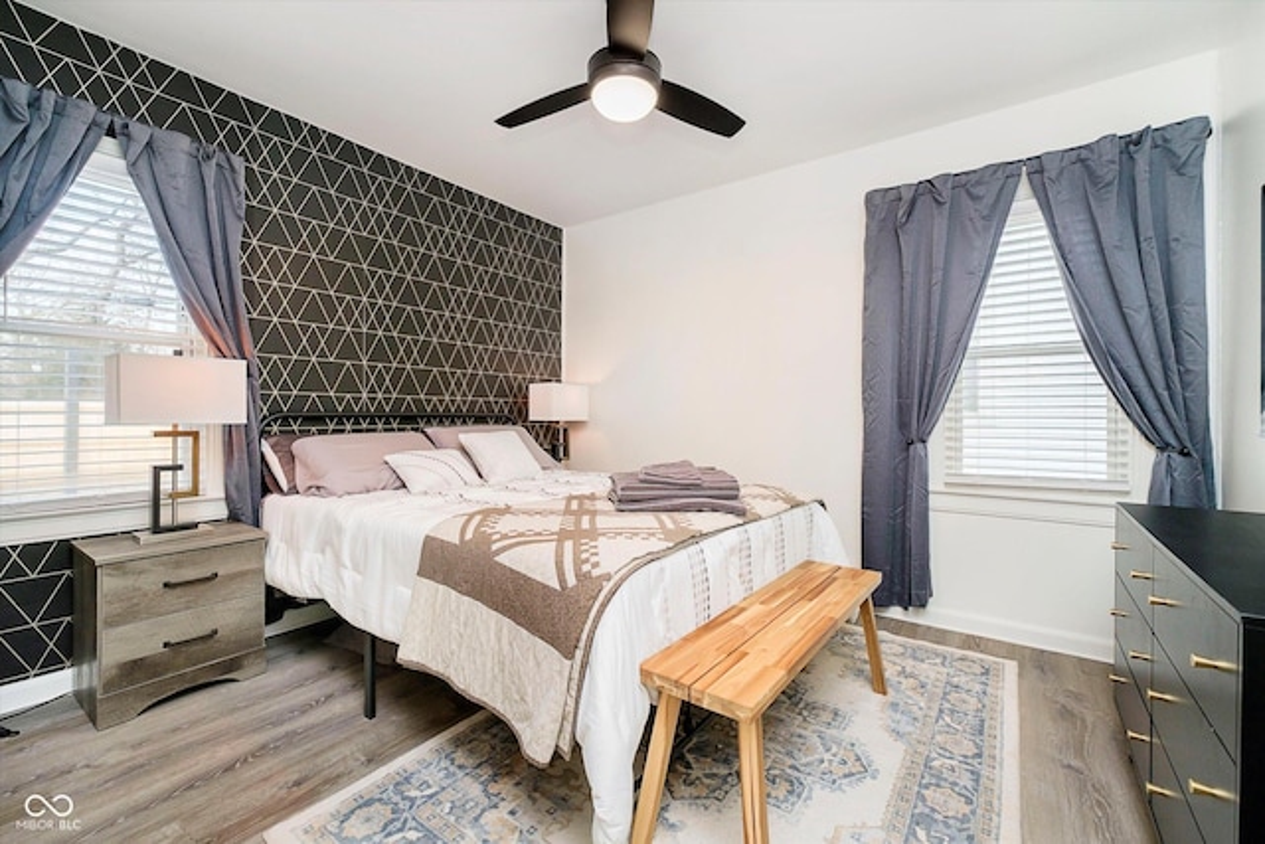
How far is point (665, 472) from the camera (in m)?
2.343
